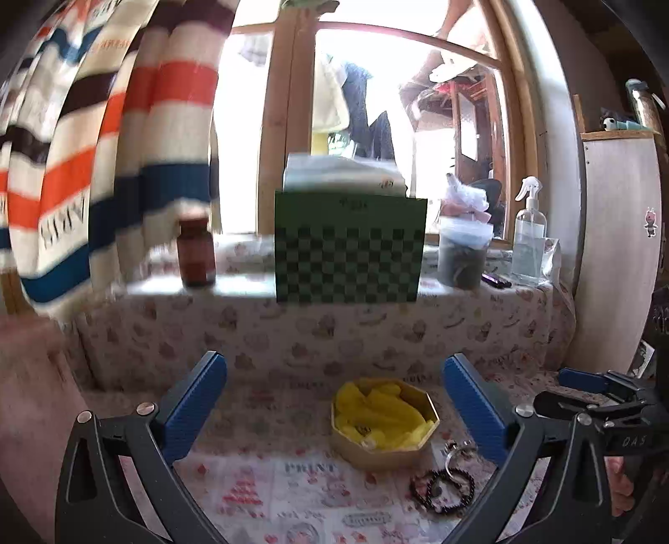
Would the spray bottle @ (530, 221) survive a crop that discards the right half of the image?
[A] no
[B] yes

A

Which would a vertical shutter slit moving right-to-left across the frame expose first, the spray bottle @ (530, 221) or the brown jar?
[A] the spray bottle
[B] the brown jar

A

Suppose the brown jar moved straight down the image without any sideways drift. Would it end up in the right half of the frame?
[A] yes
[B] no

B

